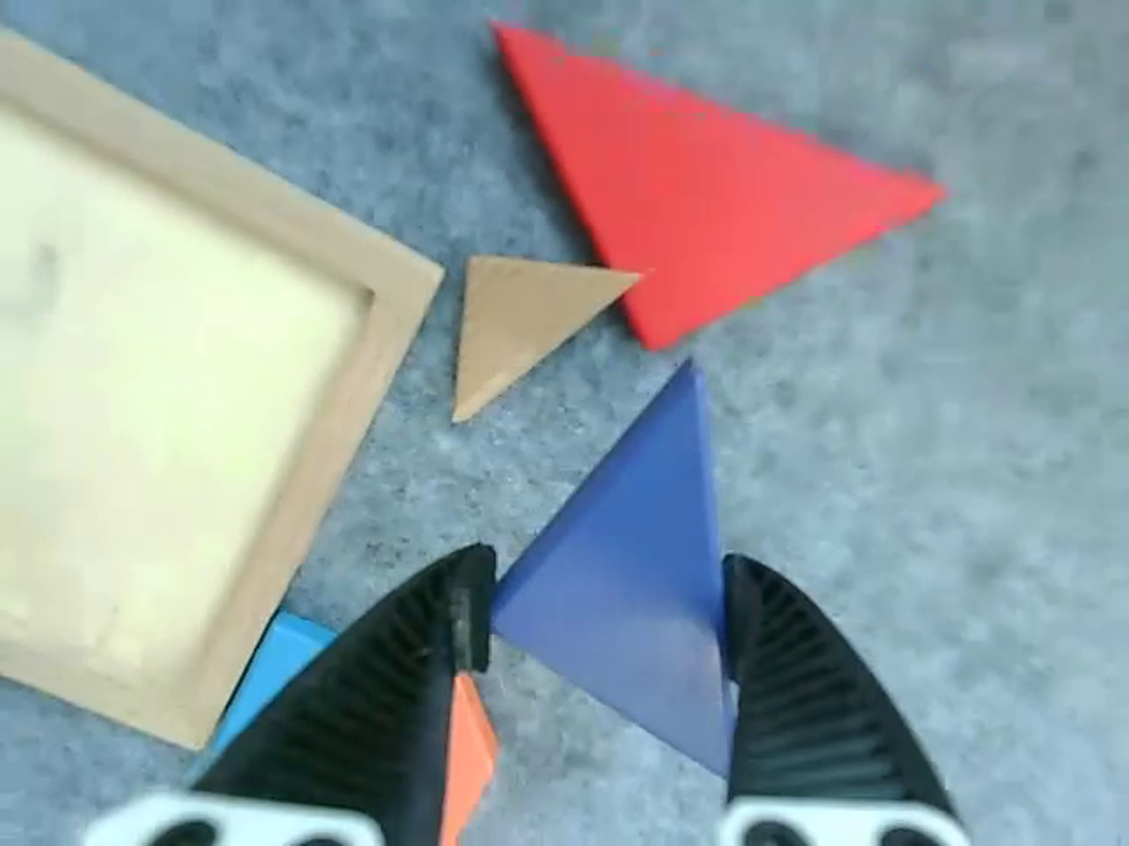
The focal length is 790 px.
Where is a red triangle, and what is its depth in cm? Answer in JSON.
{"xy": [706, 185], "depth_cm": 15.7}
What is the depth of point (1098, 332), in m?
0.18
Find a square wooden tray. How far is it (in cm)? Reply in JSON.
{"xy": [380, 291], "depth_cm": 15.4}
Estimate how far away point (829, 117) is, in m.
0.16
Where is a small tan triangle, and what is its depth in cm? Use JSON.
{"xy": [521, 318], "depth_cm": 15.7}
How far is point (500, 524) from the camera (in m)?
0.18
